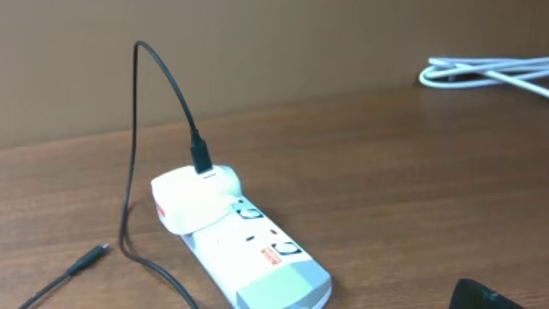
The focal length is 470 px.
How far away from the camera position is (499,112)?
0.570 metres

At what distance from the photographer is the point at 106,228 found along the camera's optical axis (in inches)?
16.90

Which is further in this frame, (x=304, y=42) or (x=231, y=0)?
(x=304, y=42)

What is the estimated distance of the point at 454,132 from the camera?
53.7 centimetres

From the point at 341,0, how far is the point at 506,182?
0.292m

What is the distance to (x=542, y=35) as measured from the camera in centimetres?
67.1

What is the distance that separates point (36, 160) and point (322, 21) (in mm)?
402

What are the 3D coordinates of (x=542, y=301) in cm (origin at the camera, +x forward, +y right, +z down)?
(32.9, 17.2, 9.4)

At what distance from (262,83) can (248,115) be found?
0.158 feet

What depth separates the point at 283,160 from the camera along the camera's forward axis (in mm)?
512

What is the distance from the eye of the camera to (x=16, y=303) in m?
0.351

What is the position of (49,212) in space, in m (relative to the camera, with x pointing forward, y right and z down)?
(0.458, -0.228, 0.059)

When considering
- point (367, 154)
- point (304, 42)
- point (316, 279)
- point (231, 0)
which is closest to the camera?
point (316, 279)

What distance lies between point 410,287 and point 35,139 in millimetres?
508

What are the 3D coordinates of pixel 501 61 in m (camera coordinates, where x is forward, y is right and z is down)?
(0.650, 0.298, -0.124)

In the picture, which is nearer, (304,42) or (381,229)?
(381,229)

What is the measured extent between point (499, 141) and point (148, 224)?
364 millimetres

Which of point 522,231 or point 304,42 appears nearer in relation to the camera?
point 522,231

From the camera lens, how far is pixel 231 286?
12.97 inches

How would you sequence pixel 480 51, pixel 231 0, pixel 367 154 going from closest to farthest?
pixel 367 154
pixel 231 0
pixel 480 51

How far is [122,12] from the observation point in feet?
1.807

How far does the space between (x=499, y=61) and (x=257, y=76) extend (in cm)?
32.2

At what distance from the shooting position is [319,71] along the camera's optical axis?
0.638m
